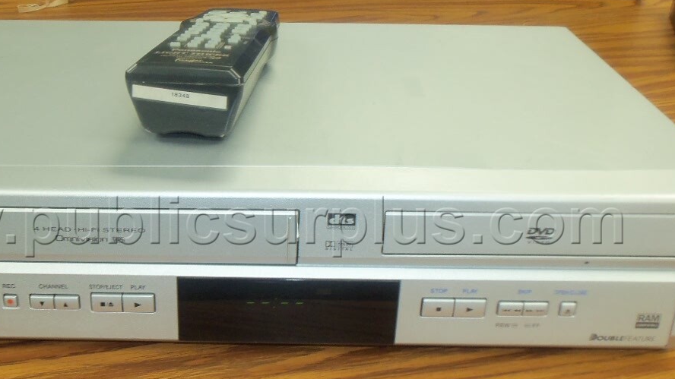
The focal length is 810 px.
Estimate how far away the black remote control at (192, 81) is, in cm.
47.6
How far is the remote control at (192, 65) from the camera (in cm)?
47.6
